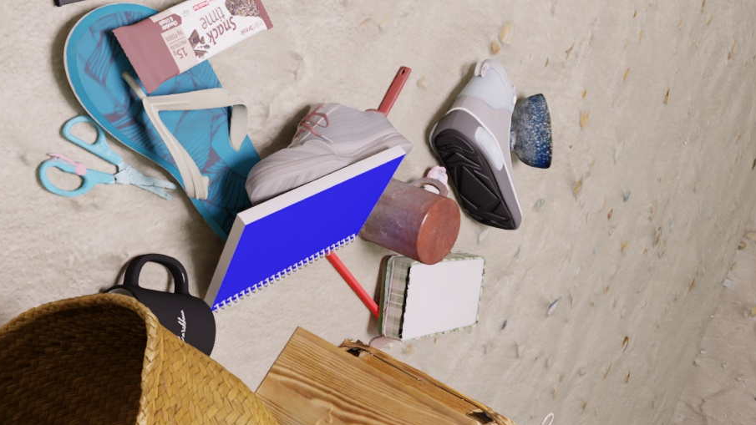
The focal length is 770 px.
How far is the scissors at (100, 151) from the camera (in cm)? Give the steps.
Edge pixels: (67, 120), (168, 200)
Real span across the view: about 11.4 cm
Span in pixels = sqrt((168 - 67)^2 + (200 - 120)^2) = 129 px
Depth = focal length * real span / span in pixels = 770 * 11.4 / 129 = 68.0 cm
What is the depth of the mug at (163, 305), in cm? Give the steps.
Edge pixels: (103, 289), (209, 355)
Real span across the view: about 11.8 cm
Span in pixels = sqrt((209 - 103)^2 + (355 - 289)^2) = 125 px
Depth = focal length * real span / span in pixels = 770 * 11.8 / 125 = 72.7 cm
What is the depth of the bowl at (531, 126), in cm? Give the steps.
Edge pixels: (538, 93), (537, 168)
Real span across the view: about 11.4 cm
Span in pixels = sqrt((538 - 537)^2 + (168 - 93)^2) = 75 px
Depth = focal length * real span / span in pixels = 770 * 11.4 / 75 = 117.0 cm
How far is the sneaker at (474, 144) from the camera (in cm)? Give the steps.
Edge pixels: (487, 59), (496, 228)
Real span across the view: about 24.4 cm
Span in pixels = sqrt((496 - 487)^2 + (228 - 59)^2) = 169 px
Depth = focal length * real span / span in pixels = 770 * 24.4 / 169 = 111.2 cm
